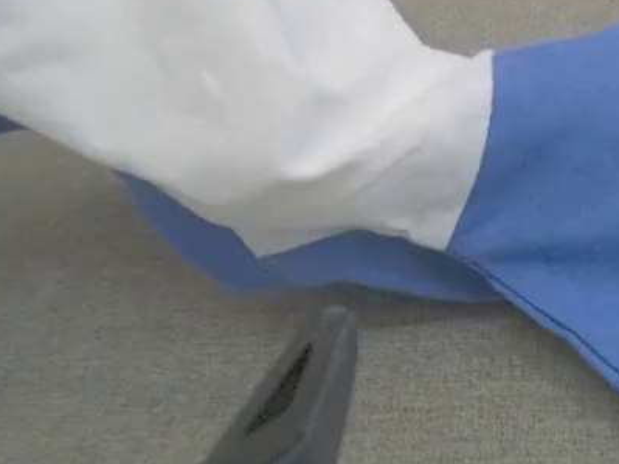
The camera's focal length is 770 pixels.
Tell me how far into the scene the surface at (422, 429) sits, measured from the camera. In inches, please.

6.4 in

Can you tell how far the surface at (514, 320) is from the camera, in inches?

6.9 in

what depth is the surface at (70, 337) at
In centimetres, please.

22.9 cm

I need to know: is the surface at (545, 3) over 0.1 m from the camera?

yep

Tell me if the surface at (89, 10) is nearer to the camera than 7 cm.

nope

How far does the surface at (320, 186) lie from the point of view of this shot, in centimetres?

15.8 cm

